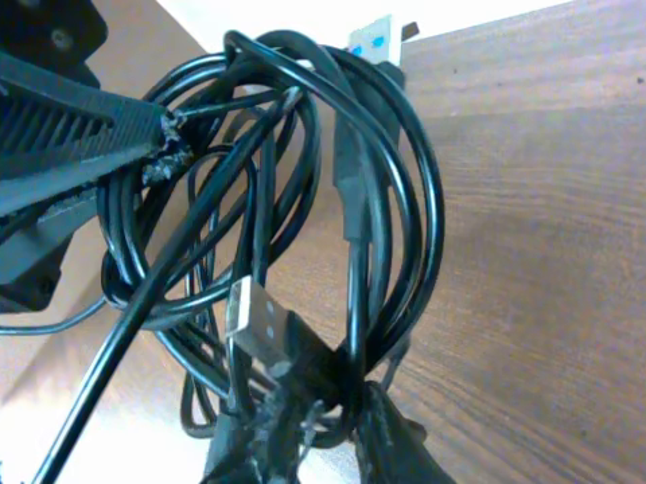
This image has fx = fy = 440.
How much distance separates the camera from pixel (132, 378)?
1) 161mm 2) 1030mm 3) 299mm 4) 555mm

4

Pixel (131, 105): less than 200mm from camera?
1) Yes 2) No

1

I'd like the distance from the camera to pixel (244, 157).
1) 192mm 2) 122mm 3) 49mm 4) 77mm

2

Find the depth of pixel (459, 54).
1) 495mm 2) 252mm

1

Work out whether pixel (18, 45) or pixel (407, 49) is the more distant one.
1) pixel (407, 49) 2) pixel (18, 45)

1

In this picture, how far from the camera is pixel (76, 70)?
1) 194mm 2) 935mm 3) 426mm

1

